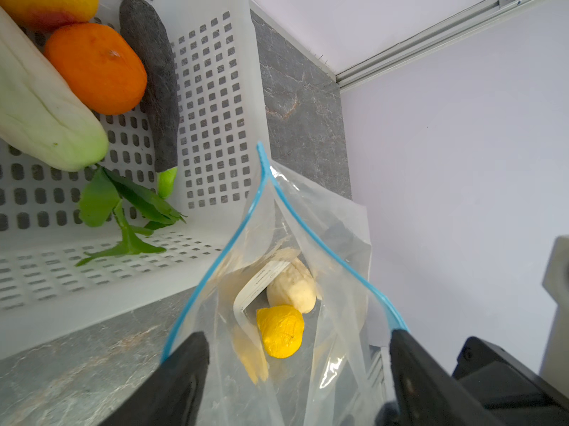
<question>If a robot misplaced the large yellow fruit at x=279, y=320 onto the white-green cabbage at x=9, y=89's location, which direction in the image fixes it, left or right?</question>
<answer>Right.</answer>
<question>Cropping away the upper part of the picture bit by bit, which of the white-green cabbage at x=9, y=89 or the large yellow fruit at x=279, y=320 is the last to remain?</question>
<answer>The large yellow fruit.</answer>
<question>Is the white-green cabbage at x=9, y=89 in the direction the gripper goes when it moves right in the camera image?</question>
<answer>No.</answer>
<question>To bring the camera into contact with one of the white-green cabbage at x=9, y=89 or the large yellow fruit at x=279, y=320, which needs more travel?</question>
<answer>The large yellow fruit.</answer>
